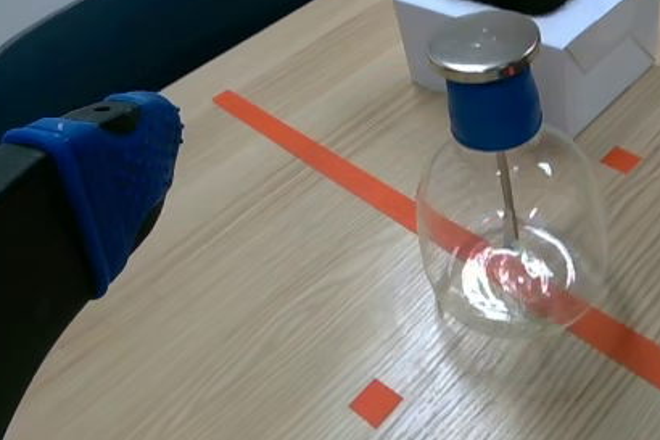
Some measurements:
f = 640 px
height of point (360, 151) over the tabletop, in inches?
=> 0.0 in
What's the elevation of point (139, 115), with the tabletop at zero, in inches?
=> 9.5 in
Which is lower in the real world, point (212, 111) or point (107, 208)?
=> point (212, 111)
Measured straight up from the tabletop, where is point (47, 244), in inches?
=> 9.4 in
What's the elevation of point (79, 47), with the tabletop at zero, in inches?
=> 1.7 in
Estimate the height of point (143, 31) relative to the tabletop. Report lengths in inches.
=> 1.2 in
